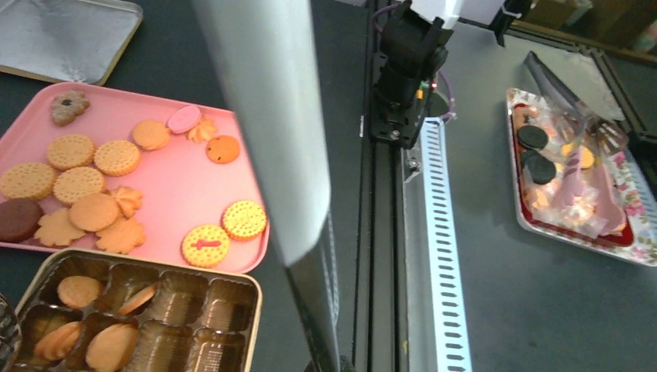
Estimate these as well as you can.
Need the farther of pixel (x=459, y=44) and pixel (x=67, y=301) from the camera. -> Pixel (x=459, y=44), I'd say.
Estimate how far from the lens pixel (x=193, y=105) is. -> About 44.5 cm from the camera.
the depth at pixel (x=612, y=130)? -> 54.2 cm from the camera.
